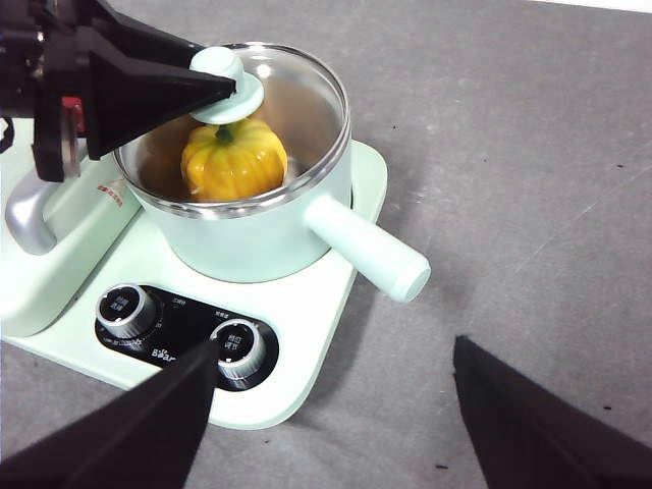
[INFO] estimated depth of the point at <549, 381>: 33.8 cm
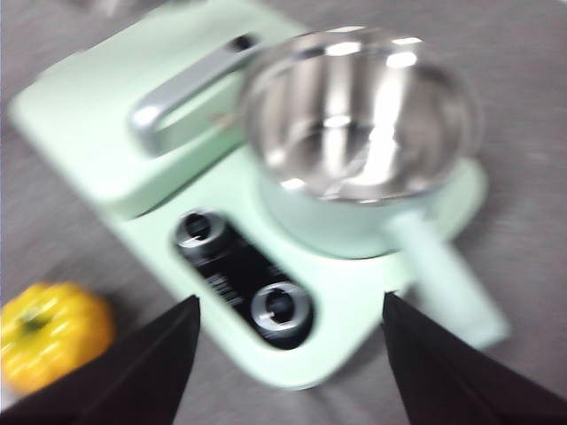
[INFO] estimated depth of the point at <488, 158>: 41.6 cm
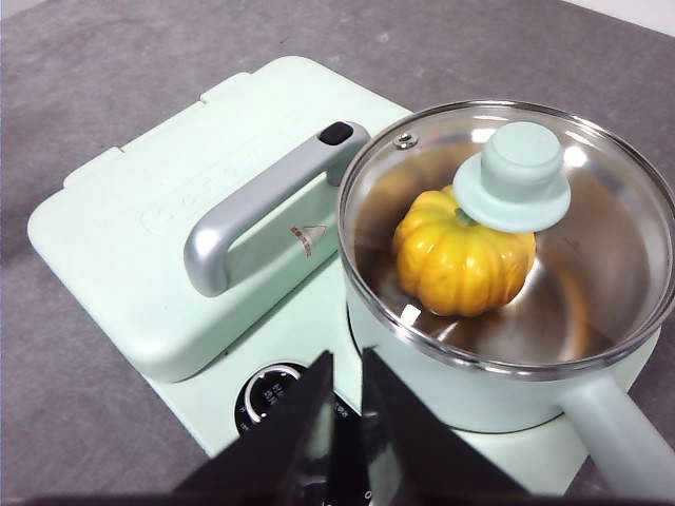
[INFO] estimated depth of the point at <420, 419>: 8.5 cm
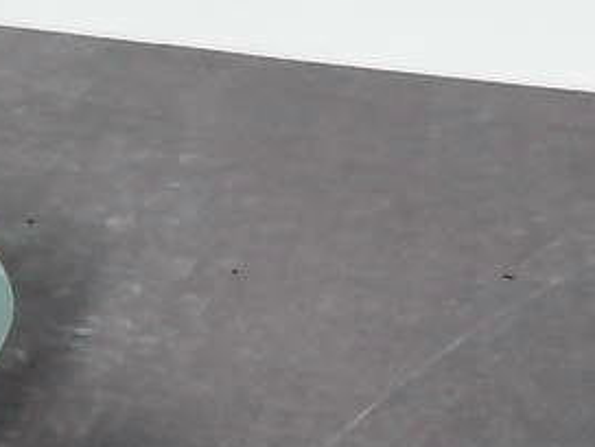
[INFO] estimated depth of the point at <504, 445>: 34.6 cm
